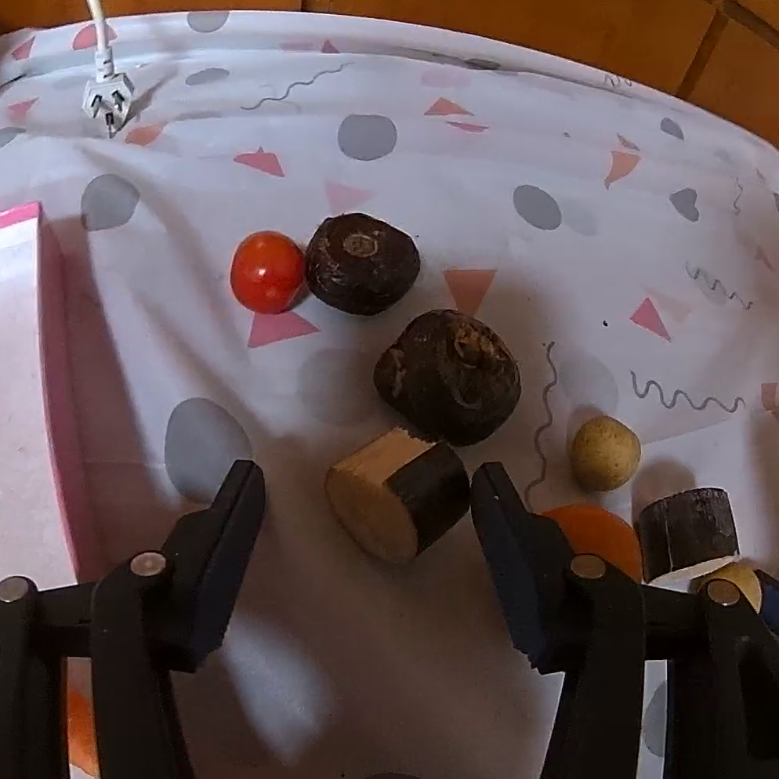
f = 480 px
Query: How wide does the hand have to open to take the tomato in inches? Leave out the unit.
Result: 1.0
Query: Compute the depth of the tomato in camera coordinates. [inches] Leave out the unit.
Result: 6.3
